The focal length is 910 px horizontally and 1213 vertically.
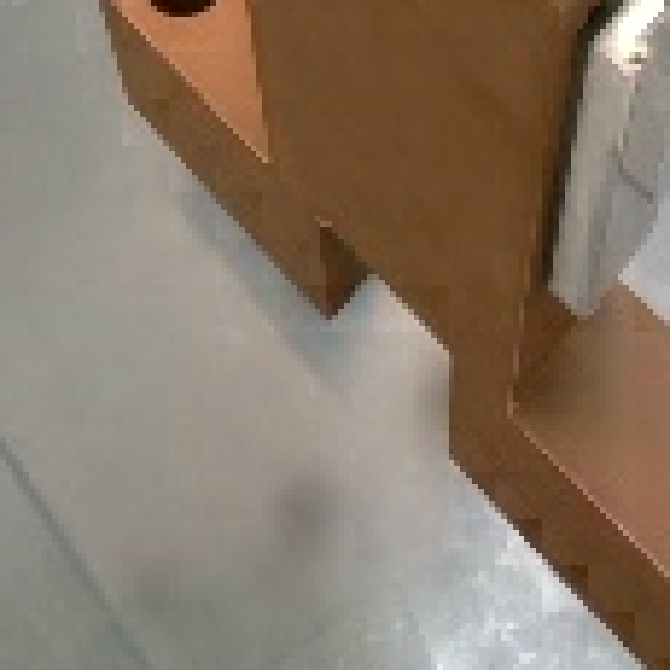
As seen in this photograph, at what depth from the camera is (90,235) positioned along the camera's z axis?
0.457 metres

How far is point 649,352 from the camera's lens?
158 millimetres

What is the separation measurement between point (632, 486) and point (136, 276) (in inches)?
13.16

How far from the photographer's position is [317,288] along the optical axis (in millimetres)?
202

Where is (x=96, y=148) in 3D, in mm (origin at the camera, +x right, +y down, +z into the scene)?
(-124, -73, 478)

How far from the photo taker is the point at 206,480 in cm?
40.5

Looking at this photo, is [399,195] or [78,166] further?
[78,166]

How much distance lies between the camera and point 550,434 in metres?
0.153

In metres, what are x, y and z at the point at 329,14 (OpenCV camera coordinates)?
(-0.001, -0.035, 0.133)

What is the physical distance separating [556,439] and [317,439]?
0.856ft

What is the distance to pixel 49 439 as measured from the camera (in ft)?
1.367

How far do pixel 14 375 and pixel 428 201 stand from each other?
33.4cm

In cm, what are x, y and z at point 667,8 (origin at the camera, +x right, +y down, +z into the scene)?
(3.7, -2.7, 9.8)

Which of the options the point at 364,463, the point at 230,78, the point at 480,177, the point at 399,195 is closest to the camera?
the point at 480,177

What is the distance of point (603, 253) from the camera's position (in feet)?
0.398

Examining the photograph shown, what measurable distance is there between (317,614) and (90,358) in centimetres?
14.2

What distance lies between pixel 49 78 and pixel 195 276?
13.2 cm

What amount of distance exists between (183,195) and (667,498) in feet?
1.149

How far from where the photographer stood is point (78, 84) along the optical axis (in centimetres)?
49.6

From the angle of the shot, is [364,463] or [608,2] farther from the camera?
[364,463]

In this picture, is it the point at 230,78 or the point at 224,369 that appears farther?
the point at 224,369

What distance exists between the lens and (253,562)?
0.389 meters

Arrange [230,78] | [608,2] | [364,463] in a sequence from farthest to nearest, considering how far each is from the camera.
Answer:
[364,463], [230,78], [608,2]
